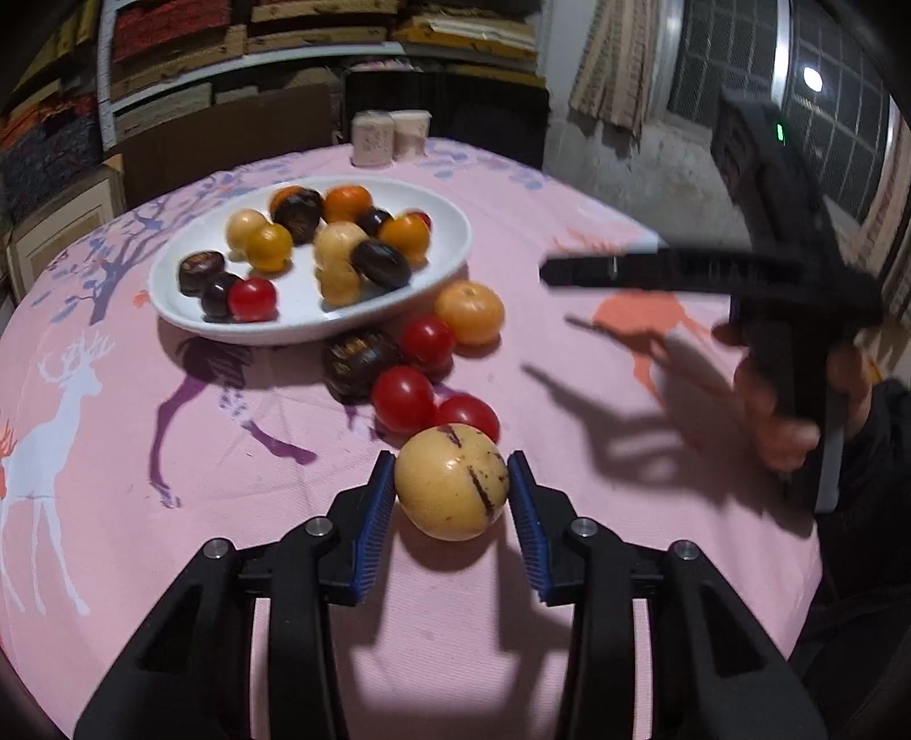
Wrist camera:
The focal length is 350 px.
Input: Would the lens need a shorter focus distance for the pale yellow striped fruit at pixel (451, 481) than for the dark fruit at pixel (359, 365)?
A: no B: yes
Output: B
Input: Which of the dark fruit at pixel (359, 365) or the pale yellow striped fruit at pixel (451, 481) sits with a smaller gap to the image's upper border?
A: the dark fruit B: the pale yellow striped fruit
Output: A
